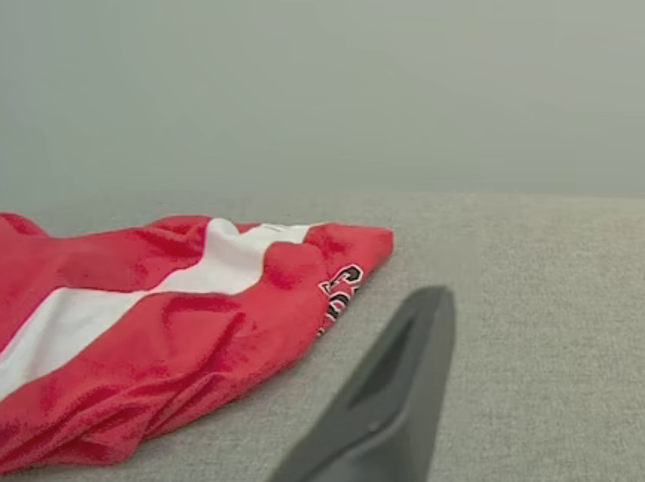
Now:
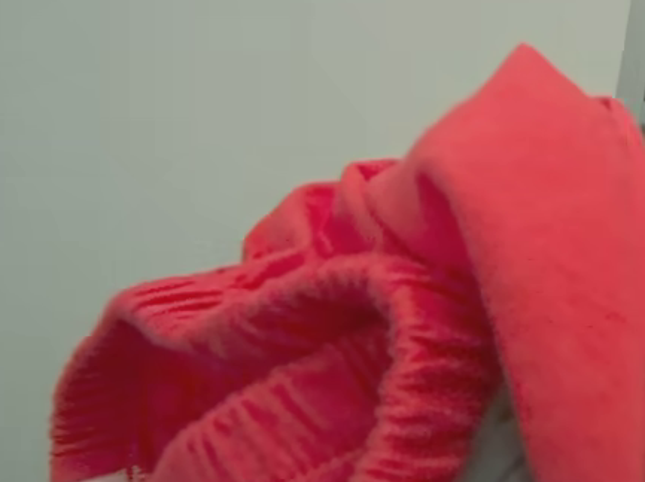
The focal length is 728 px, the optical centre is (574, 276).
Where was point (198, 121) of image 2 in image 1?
out of view
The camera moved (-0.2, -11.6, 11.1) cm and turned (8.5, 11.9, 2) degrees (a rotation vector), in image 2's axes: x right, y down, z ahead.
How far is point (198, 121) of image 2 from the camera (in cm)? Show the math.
Same point in image 1: out of view, so can't triangulate
Estimated depth ≈ 61.1 cm
